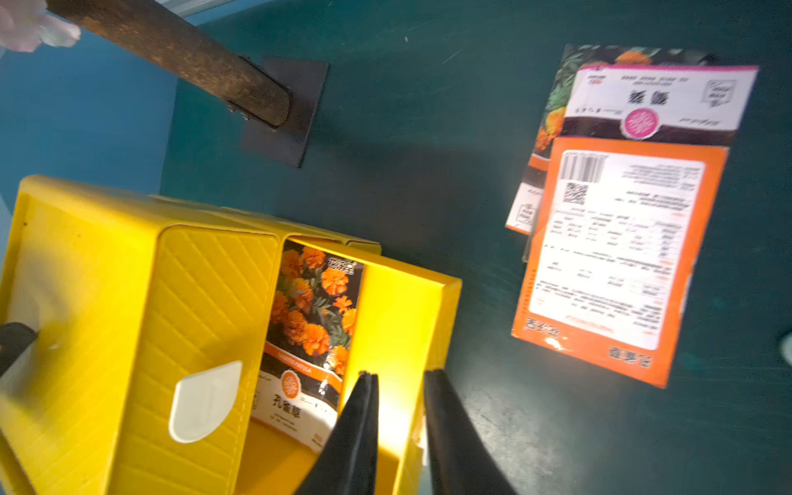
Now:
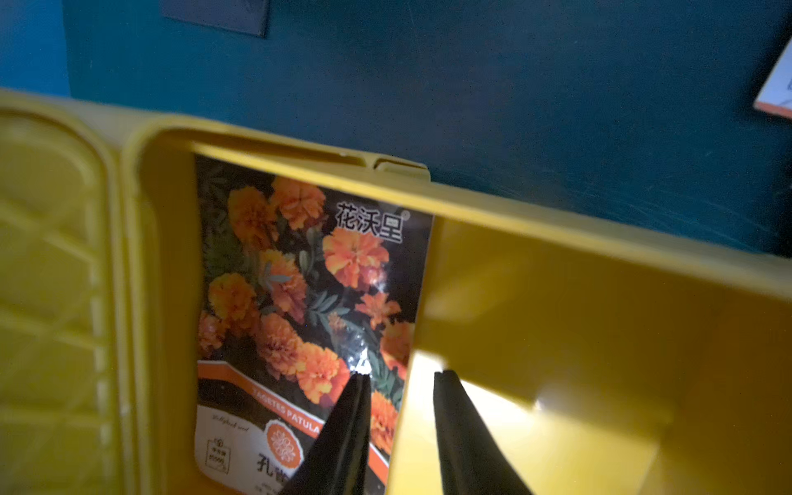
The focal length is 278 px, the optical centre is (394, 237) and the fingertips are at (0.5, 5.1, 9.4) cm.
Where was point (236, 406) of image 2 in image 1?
[266, 366]
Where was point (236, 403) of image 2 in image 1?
[266, 364]
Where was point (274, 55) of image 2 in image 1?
[303, 177]
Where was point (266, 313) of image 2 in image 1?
[291, 310]
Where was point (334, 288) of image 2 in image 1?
[324, 295]
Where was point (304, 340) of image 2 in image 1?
[308, 322]
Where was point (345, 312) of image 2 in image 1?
[328, 306]
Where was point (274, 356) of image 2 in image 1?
[292, 332]
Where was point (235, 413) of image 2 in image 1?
[265, 370]
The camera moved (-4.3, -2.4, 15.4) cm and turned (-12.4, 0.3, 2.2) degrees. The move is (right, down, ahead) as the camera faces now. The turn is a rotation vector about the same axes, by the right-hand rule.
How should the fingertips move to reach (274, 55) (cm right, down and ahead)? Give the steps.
Match in image 1: (303, 177)
Lens distortion: small, but non-square pixels can throw off triangulation
Estimated depth ≈ 22.1 cm
Right of the camera ≈ -9.6 cm
Down from the camera ≈ -13.5 cm
From the fingertips = (right, down, depth) - fingertips = (-9.6, -13.5, 22.1) - (0.5, 5.1, 9.4) = (-10.1, -18.6, 12.7) cm
Would the fingertips close on that exact spot? no
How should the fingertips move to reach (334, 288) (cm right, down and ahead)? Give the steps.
Match in image 1: (324, 295)
Lens distortion: small, but non-square pixels can throw off triangulation
Estimated depth ≈ 11.1 cm
Right of the camera = (x - centre x) · depth / focal length = (334 - 394) · 11.1 / 278 = -2.4 cm
Down from the camera = (y - centre y) · depth / focal length = (288 - 237) · 11.1 / 278 = 2.0 cm
From the fingertips = (right, down, depth) - fingertips = (-2.4, 2.0, 11.1) - (0.5, 5.1, 9.4) = (-2.9, -3.1, 1.7) cm
Would the fingertips close on that exact spot? no
